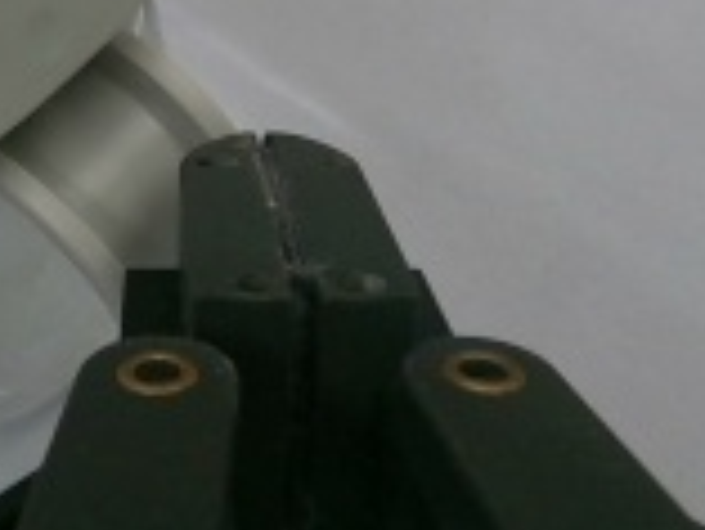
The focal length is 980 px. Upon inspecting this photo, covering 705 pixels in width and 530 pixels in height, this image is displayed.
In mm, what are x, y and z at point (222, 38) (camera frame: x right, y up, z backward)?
(-30, 51, -216)

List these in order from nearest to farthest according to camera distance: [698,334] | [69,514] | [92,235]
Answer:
[69,514] → [92,235] → [698,334]

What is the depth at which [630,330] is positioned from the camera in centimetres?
18.5

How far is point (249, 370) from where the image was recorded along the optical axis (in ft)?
0.259

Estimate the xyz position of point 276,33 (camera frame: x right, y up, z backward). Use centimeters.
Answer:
(-1.7, 5.2, -21.6)

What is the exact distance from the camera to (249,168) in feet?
0.304

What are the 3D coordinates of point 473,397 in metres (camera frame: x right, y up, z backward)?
(0.008, -0.009, -0.073)

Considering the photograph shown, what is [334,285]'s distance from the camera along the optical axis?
8.1 centimetres

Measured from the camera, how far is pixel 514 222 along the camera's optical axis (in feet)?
0.639

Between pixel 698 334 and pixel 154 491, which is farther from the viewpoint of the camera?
pixel 698 334

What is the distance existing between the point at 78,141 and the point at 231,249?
0.018m

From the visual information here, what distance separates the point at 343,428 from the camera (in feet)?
0.267

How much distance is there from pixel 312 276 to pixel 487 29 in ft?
0.484

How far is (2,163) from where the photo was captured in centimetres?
9.7

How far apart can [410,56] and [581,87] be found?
0.035 metres

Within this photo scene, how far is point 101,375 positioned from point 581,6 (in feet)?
0.571

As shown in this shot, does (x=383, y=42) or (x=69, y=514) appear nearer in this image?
(x=69, y=514)

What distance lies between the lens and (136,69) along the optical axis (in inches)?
3.35

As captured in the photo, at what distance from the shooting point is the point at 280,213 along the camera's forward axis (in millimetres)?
90

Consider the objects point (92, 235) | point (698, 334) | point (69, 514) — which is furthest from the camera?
point (698, 334)

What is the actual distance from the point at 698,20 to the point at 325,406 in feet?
0.544

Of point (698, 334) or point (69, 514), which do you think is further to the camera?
point (698, 334)
